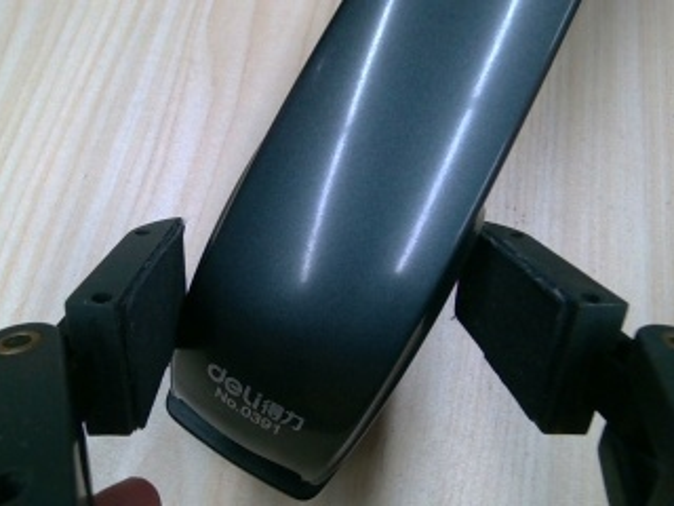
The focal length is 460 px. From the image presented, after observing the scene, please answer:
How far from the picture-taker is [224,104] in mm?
160

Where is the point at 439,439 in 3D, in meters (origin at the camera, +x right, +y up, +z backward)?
(0.028, -0.052, -0.131)

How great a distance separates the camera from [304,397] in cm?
8.0

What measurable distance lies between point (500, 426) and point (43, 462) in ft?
0.39

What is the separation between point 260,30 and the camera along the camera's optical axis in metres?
0.17

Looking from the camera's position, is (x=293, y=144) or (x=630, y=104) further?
(x=630, y=104)

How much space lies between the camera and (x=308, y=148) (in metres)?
0.08

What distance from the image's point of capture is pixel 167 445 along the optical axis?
0.12 metres

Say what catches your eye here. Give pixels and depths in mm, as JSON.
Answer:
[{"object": "stapler", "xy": [354, 211], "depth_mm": 77}]

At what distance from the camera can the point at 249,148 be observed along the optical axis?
15.5 centimetres

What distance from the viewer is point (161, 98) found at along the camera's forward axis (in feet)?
0.52

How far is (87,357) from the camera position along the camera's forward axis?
67mm

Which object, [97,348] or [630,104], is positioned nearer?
[97,348]

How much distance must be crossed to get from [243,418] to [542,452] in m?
0.09

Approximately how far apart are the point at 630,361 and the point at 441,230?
0.107ft

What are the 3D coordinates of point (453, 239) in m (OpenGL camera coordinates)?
(0.020, 0.002, -0.080)

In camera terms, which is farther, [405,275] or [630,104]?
[630,104]
